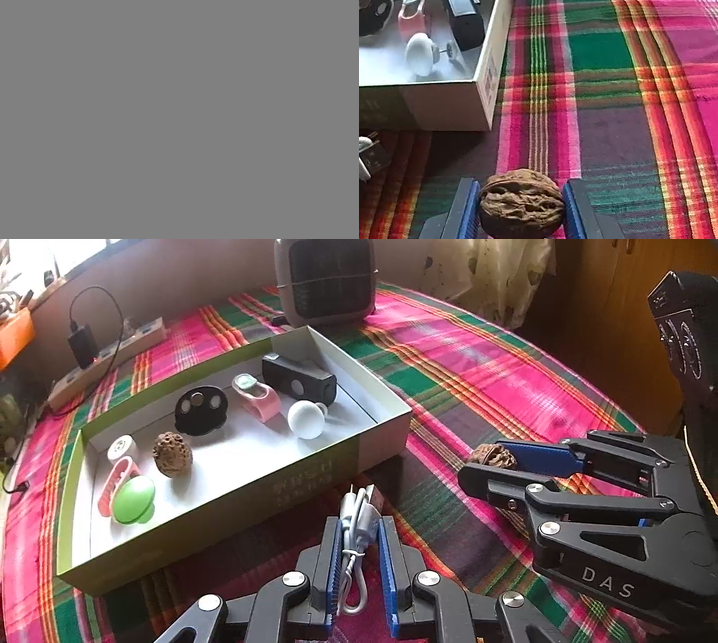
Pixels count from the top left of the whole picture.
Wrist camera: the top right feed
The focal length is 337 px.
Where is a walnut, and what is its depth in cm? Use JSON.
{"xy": [521, 212], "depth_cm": 10.4}
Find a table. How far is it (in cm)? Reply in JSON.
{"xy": [683, 66], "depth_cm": 18.5}
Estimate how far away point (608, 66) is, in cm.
19.2
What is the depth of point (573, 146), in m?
0.16
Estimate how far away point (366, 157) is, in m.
0.14
